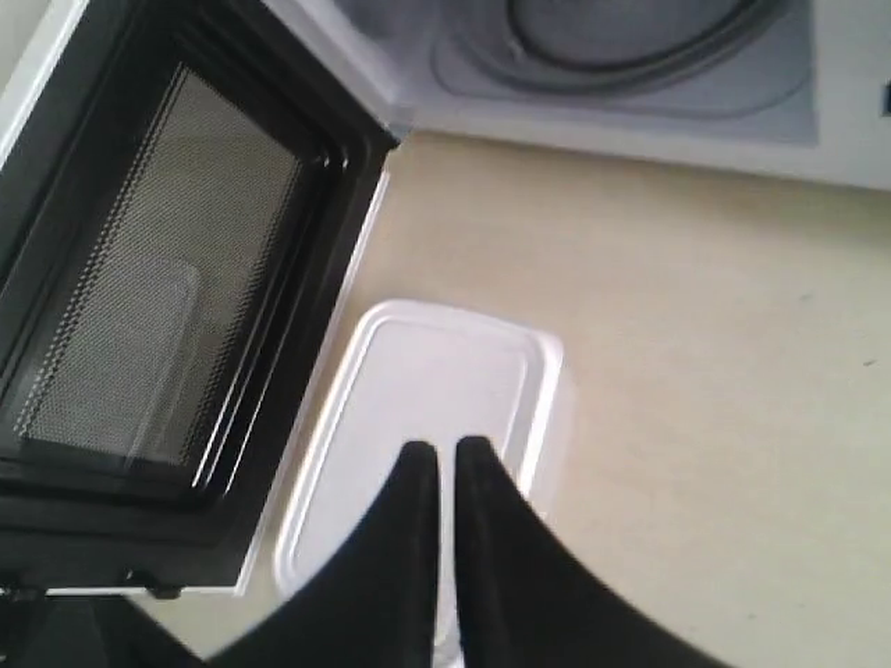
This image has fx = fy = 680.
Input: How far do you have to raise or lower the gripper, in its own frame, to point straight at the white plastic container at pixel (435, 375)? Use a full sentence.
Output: For the arm to point straight at the white plastic container at pixel (435, 375), its up/down shift in the gripper's own frame is 101 millimetres down.
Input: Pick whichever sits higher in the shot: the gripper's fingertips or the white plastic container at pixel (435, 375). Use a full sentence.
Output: In the shot, the white plastic container at pixel (435, 375) appears higher than the gripper's fingertips.
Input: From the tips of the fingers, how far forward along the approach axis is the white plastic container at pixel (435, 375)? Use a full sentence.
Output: The forward distance from the fingertips along the gripper's pointing direction to the white plastic container at pixel (435, 375) is 248 millimetres.
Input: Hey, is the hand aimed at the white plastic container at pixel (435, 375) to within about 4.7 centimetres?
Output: no
